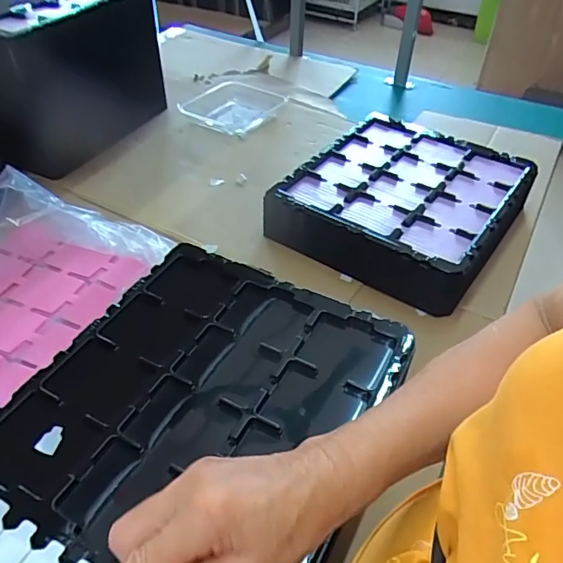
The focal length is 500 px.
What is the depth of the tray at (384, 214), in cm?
88.5
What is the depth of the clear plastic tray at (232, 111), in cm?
119.4
